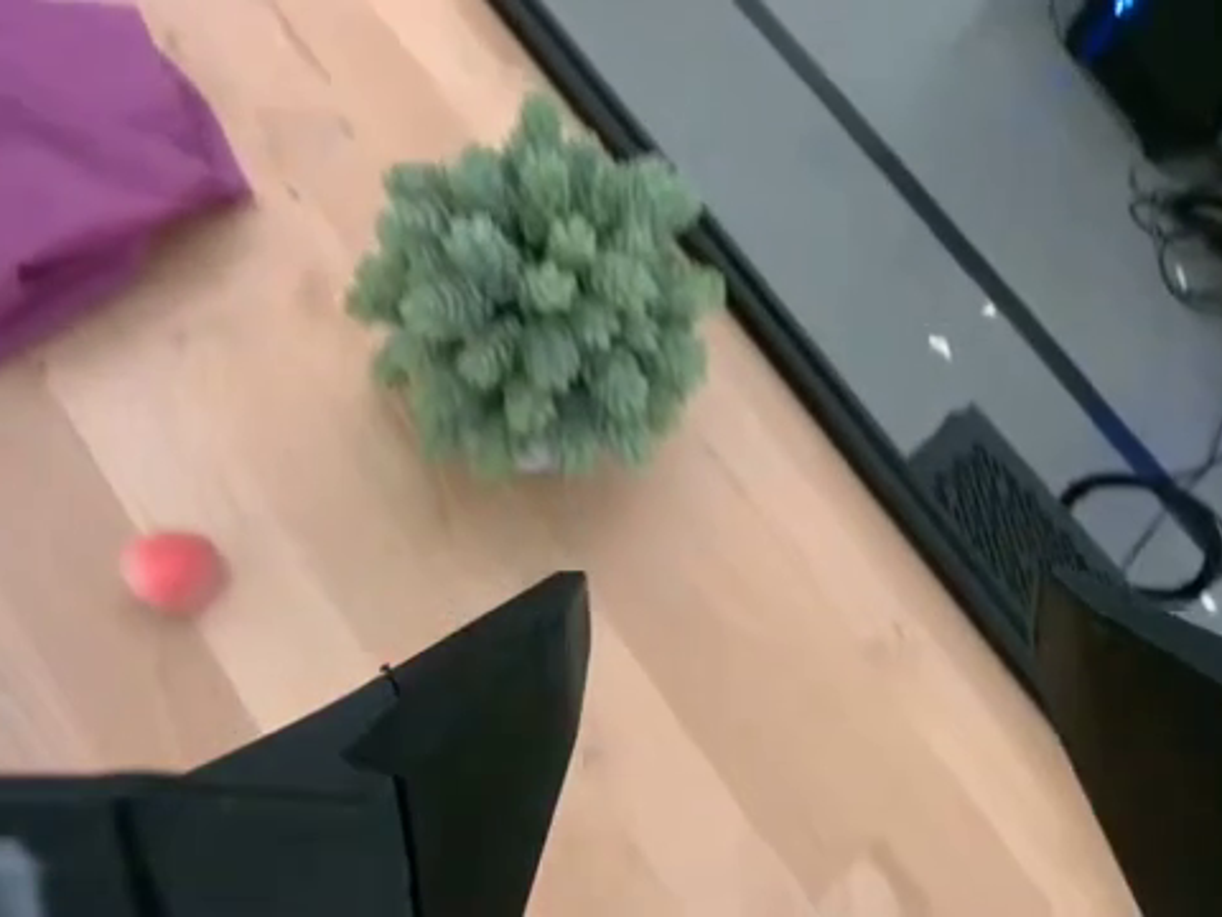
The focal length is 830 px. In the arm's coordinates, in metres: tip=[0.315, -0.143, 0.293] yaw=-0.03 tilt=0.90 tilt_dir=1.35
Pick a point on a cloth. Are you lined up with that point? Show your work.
Cloth: at (72, 154)
Going straight down, the gripper lands at: (601, 836)
Offset right in the picture ≈ -0.268 m
Offset up in the picture ≈ 0.266 m
Picture right, in the arm's axes = (cos(yaw), sin(yaw)) = (cos(-0.03), sin(-0.03)) = (1.000, -0.030)
Picture up, in the arm's axes = (-sin(yaw), cos(yaw)) = (0.030, 1.000)
Move = offset right × picture right + offset up × picture up = -0.268 × (1.000, -0.030) + 0.266 × (0.030, 1.000) = (-0.260, 0.274) m
New position = tip + move = (0.315, -0.143) + (-0.260, 0.274) = (0.055, 0.131) m
Length of the move = √((-0.260)² + 0.274²) = 0.378 m
Lined up (within 0.02 m)? 0.378 ≥ 0.02, so no
